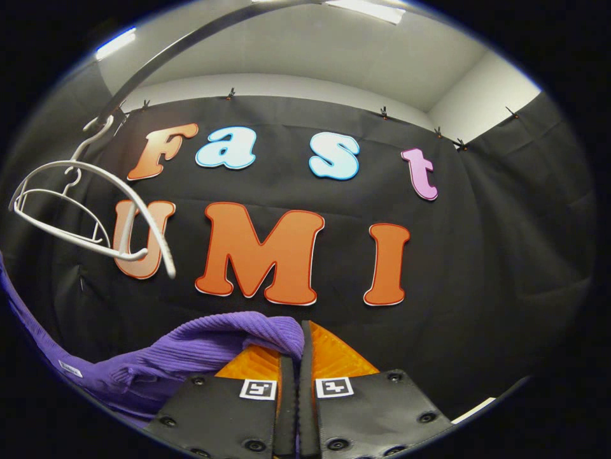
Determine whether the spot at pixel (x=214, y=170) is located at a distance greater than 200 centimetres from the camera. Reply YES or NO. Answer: NO.
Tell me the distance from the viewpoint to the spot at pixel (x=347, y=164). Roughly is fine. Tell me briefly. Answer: Roughly 72 centimetres from the viewpoint.
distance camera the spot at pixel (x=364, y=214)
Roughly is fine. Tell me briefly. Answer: 66 centimetres, roughly.
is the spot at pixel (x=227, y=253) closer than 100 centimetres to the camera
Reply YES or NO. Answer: YES.
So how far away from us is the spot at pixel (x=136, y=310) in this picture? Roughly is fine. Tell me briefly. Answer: Depth: 47 centimetres.
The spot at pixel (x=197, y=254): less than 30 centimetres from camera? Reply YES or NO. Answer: NO.
